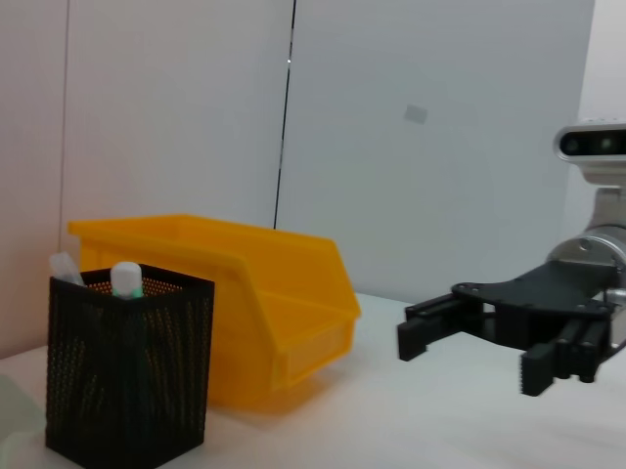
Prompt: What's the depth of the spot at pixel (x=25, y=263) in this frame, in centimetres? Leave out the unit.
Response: 53.0

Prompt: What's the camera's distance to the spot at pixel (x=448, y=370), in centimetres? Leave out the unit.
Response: 57.2

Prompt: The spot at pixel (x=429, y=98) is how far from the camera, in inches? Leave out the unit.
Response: 31.9

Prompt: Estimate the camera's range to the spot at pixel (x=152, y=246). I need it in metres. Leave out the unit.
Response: 0.453

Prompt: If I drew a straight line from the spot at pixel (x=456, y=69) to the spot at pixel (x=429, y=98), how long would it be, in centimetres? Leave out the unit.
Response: 4.8

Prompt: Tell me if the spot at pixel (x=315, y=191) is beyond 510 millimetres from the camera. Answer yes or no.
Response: yes

